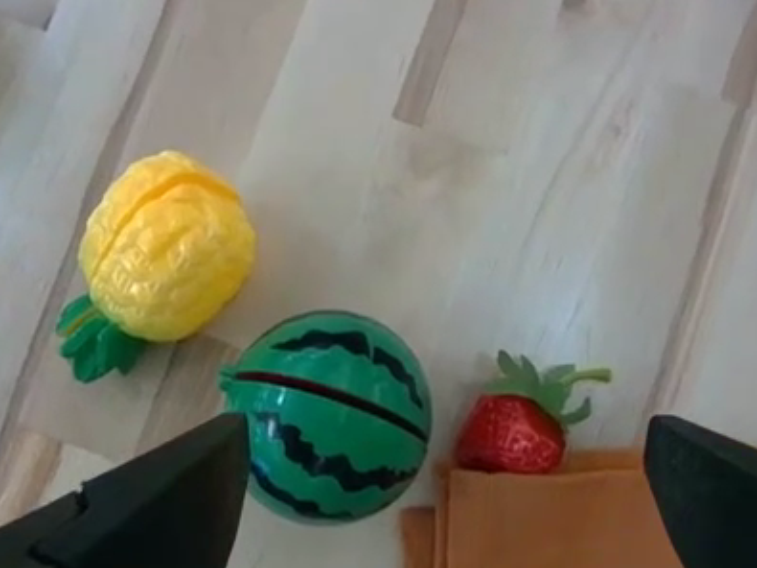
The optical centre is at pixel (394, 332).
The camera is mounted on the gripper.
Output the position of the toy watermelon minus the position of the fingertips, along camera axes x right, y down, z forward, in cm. -2.6, 0.3, 5.4
